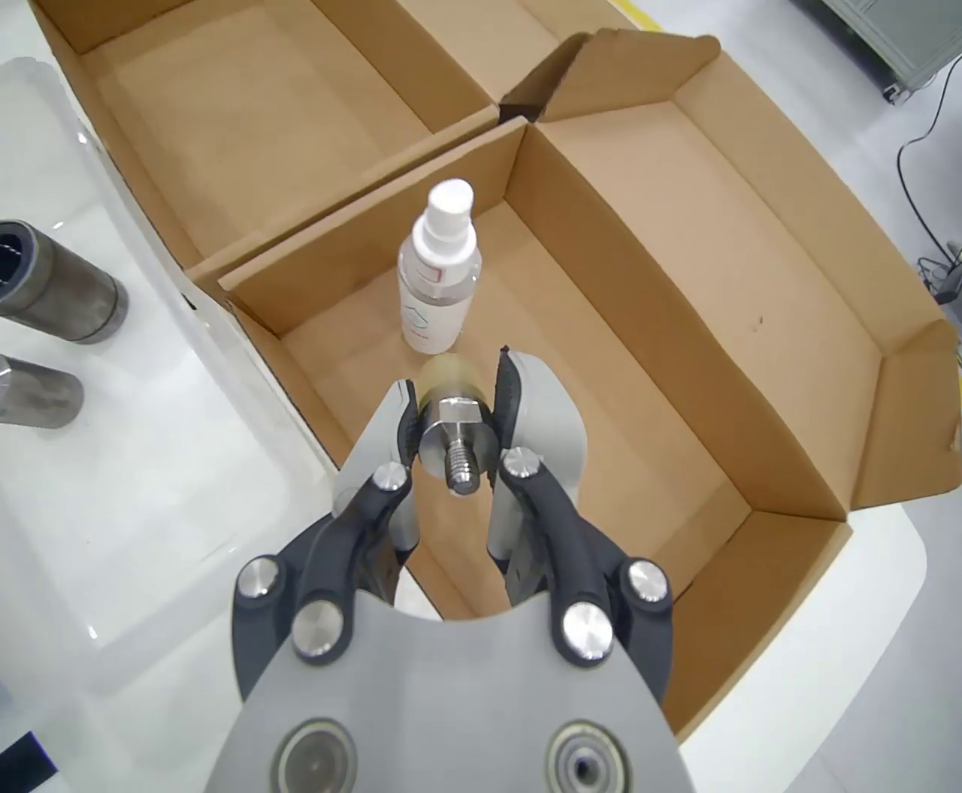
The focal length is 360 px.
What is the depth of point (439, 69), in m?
0.24
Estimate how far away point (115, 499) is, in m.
0.21
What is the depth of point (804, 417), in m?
0.21
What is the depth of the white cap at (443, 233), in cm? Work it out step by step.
Real size ≈ 3.1 cm
Edge pixels: (440, 182), (446, 265)
Size in the image = sqrt((446 - 440)^2 + (265 - 182)^2) = 83 px
Distance = focal length * real size / size in the image = 360 * 3.1 / 83 = 13.4 cm
